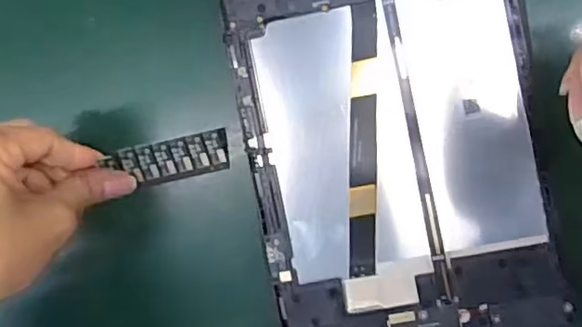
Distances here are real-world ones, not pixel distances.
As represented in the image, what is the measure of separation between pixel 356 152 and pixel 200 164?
0.097 m

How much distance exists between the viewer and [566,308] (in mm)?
281

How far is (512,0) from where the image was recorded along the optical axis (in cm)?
27.3

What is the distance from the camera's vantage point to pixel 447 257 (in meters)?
0.294

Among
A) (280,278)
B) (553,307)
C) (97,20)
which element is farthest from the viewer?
(97,20)

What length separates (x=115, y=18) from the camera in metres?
0.370

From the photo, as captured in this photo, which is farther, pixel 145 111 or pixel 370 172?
pixel 145 111

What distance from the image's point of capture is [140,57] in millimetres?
369

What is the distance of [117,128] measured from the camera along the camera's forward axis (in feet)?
1.247

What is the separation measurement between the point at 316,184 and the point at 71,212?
12.3cm

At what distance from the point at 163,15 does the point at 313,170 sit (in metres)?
0.137

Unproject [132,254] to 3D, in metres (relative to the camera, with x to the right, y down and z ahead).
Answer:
(-0.094, 0.055, 0.387)

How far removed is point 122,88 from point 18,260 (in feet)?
0.391

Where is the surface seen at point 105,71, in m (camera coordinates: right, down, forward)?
(-0.110, -0.057, 0.376)

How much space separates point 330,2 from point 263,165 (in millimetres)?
93

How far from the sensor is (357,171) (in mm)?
301

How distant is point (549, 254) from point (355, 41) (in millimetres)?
148

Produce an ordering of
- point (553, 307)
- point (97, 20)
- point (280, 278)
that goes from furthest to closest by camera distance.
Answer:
1. point (97, 20)
2. point (280, 278)
3. point (553, 307)

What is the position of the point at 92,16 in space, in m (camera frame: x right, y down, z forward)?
(-0.118, -0.090, 0.373)

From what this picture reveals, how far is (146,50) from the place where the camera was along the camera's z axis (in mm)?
368

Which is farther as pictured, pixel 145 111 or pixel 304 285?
pixel 145 111

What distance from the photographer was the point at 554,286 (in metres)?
0.280
